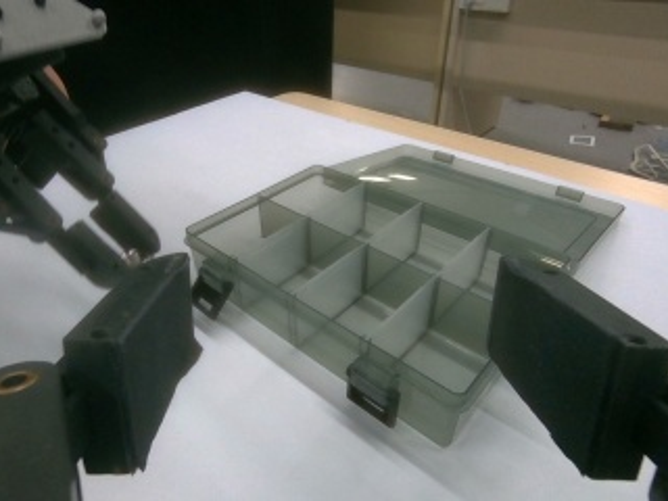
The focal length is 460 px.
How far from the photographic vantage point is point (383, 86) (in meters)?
2.355

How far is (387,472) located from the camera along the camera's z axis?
8.04 inches

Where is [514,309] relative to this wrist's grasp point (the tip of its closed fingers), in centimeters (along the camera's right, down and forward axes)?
(3.7, 0.6, -1.6)

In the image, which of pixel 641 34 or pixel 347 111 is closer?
pixel 347 111

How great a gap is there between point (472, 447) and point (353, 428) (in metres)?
0.055

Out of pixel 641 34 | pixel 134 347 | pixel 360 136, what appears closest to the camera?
pixel 134 347

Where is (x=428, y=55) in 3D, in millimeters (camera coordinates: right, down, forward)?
(351, -731, 1724)

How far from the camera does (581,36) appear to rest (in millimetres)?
1438

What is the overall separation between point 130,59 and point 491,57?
1230 mm

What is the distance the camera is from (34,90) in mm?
211

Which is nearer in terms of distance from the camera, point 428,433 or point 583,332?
point 583,332

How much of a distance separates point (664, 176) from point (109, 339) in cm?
223.4

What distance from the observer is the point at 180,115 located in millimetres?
564

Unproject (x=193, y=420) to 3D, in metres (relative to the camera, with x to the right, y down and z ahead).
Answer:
(-0.071, 0.085, 0.222)

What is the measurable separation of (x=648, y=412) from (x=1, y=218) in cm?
23.2

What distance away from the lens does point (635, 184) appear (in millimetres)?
466

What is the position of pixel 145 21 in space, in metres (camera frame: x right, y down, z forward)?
(-0.384, -0.465, 0.890)

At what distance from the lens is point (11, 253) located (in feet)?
1.084

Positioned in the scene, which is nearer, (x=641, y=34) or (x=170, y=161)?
(x=170, y=161)

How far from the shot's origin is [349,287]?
0.922ft

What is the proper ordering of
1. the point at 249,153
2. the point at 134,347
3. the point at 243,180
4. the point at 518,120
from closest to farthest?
the point at 134,347, the point at 243,180, the point at 249,153, the point at 518,120

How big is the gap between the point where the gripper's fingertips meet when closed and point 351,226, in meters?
0.235

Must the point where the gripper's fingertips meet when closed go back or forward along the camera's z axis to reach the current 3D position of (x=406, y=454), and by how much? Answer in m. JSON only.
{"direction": "forward", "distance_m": 0.099}

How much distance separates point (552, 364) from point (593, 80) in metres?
1.689

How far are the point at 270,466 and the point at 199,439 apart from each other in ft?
0.124

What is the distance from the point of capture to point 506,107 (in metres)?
2.467

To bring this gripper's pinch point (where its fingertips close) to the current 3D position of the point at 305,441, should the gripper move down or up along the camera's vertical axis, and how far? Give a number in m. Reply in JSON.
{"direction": "down", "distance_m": 0.084}
